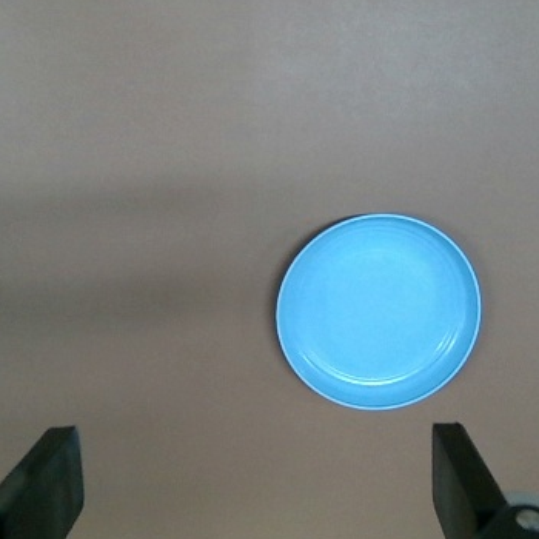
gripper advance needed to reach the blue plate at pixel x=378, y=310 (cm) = 41.9
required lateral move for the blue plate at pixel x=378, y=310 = right
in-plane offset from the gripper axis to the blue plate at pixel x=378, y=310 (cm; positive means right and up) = 9.4, -8.2
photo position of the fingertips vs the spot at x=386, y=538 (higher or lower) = higher
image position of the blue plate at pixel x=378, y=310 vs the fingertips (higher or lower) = higher
